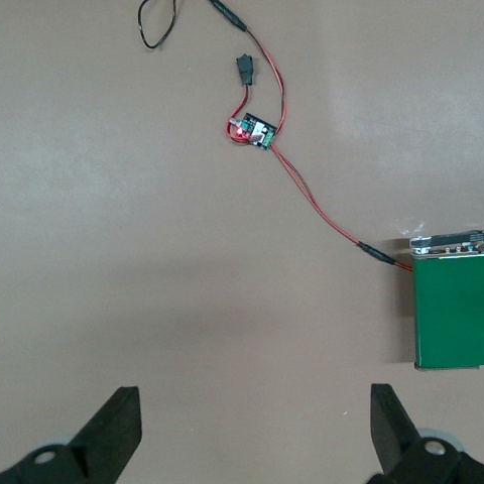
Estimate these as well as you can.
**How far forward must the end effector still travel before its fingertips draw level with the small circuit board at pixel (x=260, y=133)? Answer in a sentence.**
The axial distance from the jaws to the small circuit board at pixel (x=260, y=133) is 0.402 m.

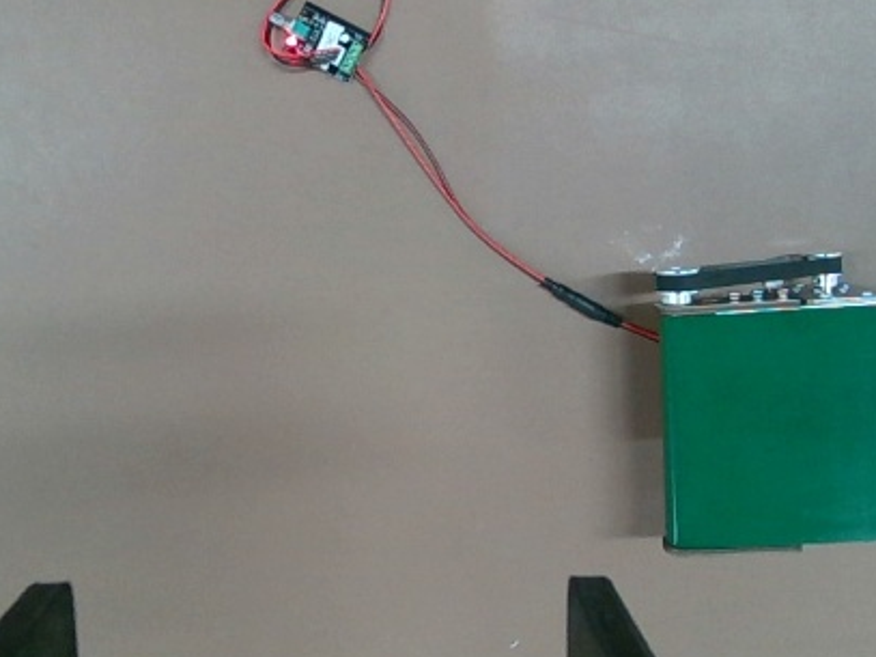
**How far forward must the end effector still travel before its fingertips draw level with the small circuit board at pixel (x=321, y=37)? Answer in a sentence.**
The axial distance from the jaws to the small circuit board at pixel (x=321, y=37) is 0.402 m.

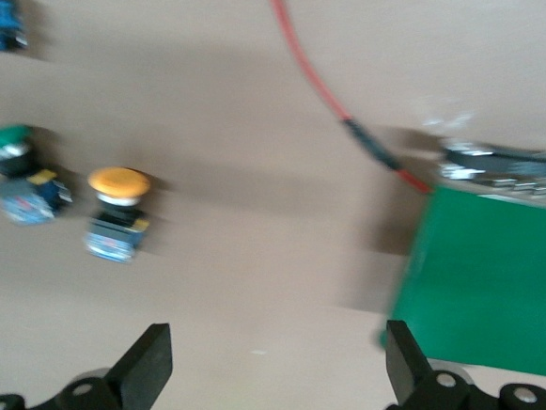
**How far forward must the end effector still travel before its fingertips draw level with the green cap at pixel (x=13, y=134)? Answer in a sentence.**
The axial distance from the jaws to the green cap at pixel (x=13, y=134) is 0.132 m.

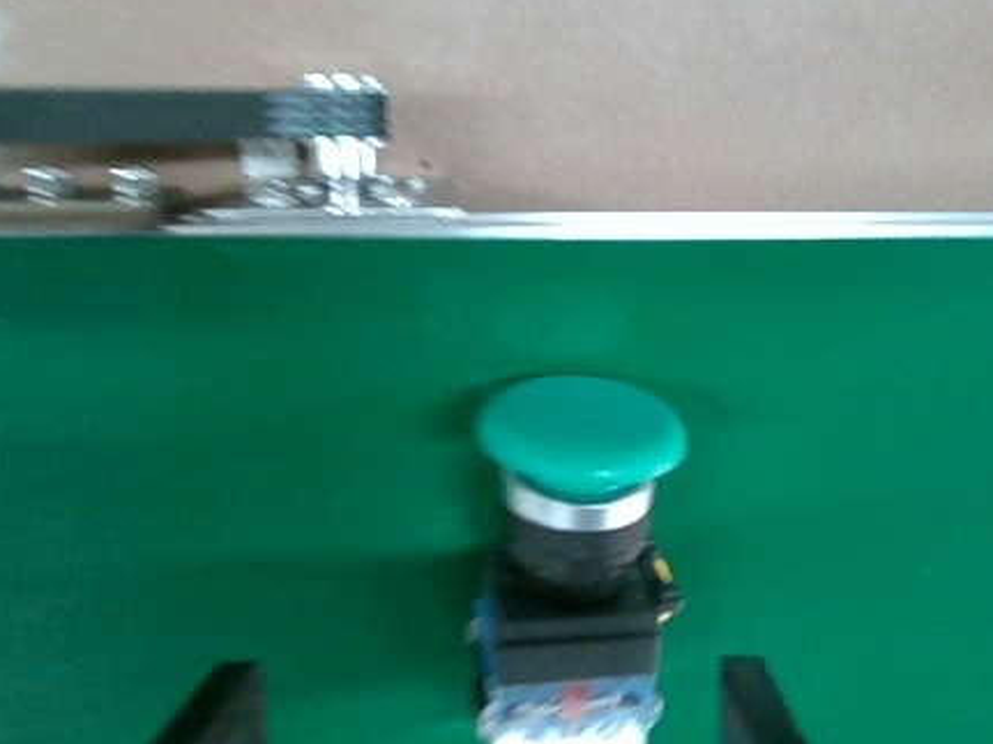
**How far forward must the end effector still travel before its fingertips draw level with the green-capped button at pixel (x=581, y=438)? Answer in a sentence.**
The axial distance from the jaws to the green-capped button at pixel (x=581, y=438) is 0.011 m.

